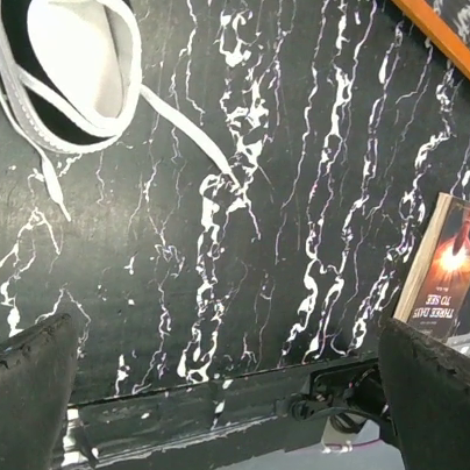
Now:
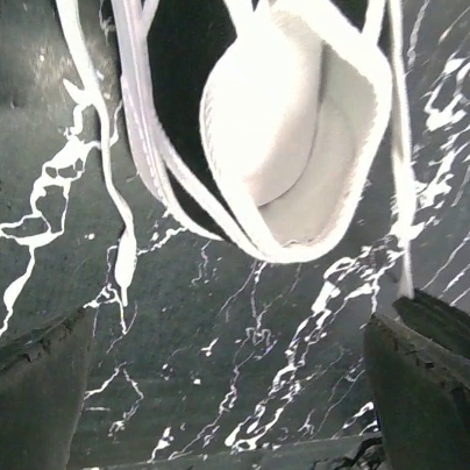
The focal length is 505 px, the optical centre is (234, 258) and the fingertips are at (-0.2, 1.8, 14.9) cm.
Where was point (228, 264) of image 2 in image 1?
[120, 185]
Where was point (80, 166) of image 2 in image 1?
out of view
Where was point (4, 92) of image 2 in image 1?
out of view
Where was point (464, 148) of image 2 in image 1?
[263, 78]
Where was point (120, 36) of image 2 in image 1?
out of view
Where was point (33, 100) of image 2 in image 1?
out of view
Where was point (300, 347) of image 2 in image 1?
[207, 263]
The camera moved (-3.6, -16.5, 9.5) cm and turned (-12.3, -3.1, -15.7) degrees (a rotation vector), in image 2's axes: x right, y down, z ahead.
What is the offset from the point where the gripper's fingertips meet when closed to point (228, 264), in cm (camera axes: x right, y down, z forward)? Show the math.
In image 1: (120, 185)
Lens distortion: small
Corrected for the turn = (120, 185) rotated by (12.3, 3.1, 15.7) degrees = (182, 45)
Disparity in y = 45 − 264 = -219 px
Pixels from centre = 45 − 258 = -213 px
Depth = (focal length × move down − pixels from centre × move ahead) ÷ disparity = (505 × (-16.5) − (-213) × 9.5) ÷ (-219) = (-8332.5 − (-2023.5)) ÷ (-219) = -6309 ÷ (-219) = 28.8 cm
Right of the camera = (x − centre x) × depth ÷ focal length = (228 − 234) × 28.8 ÷ 505 = -0.3 cm
Down from the camera = (y − centre y) × depth ÷ focal length = (264 − 258) × 28.8 ÷ 505 = 0.3 cm
Offset = (right, down, depth) − fingertips = (-0.3, 0.3, 28.8) − (-0.2, 1.8, 14.9) = (-0.1, -1.5, 13.9) cm
If I closed now, would that point be between the fingertips? no
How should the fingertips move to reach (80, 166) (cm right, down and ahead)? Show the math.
In image 1: out of view, so can't triangulate
Estimated depth ≈ 21.6 cm
Right of the camera = (x − centre x) × depth ÷ focal length = (80 − 234) × 21.6 ÷ 505 = -6.6 cm
Down from the camera = (y − centre y) × depth ÷ focal length = (166 − 258) × 21.6 ÷ 505 = -3.9 cm
Offset = (right, down, depth) − fingertips = (-6.6, -3.9, 21.6) − (-0.2, 1.8, 14.9) = (-6.4, -5.7, 6.7) cm
If I closed now, would that point be between the fingertips? no
